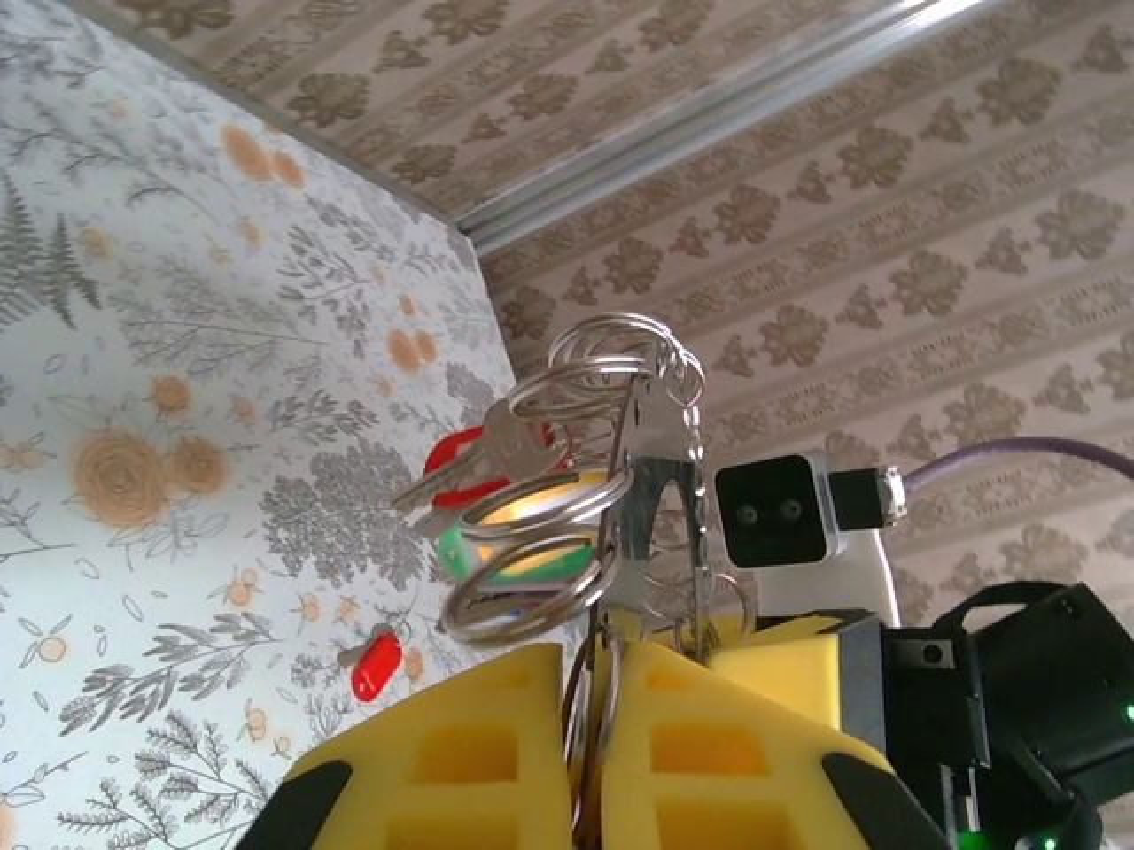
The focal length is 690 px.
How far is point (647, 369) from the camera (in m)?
0.11
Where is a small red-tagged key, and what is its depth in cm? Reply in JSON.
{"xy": [380, 663], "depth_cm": 41.0}
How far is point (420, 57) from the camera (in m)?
0.55
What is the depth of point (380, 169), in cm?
68.1
